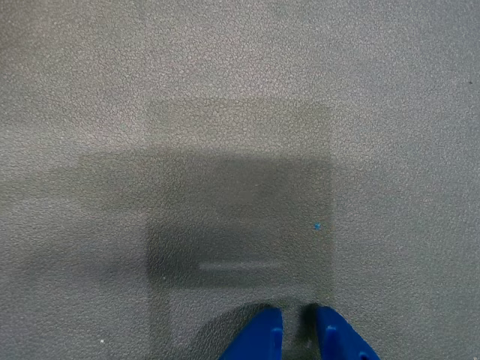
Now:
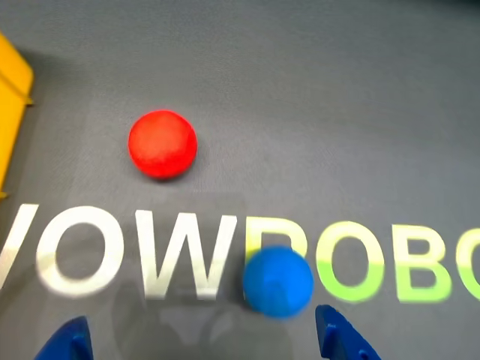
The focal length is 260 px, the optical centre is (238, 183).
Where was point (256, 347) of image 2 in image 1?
out of view
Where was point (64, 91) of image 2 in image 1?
out of view
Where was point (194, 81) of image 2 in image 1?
out of view
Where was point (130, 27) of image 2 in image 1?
out of view
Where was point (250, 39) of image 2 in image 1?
out of view
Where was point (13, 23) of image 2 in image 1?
out of view
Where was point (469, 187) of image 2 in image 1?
out of view
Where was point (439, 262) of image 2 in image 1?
out of view
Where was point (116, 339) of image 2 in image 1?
out of view
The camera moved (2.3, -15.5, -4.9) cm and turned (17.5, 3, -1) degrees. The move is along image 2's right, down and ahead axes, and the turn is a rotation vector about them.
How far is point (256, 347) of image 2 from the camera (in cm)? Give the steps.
Same point in image 1: out of view, so can't triangulate
Estimated depth ~ 15.1 cm
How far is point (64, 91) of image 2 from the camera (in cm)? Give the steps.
Same point in image 1: out of view, so can't triangulate
Estimated depth ~ 17.9 cm
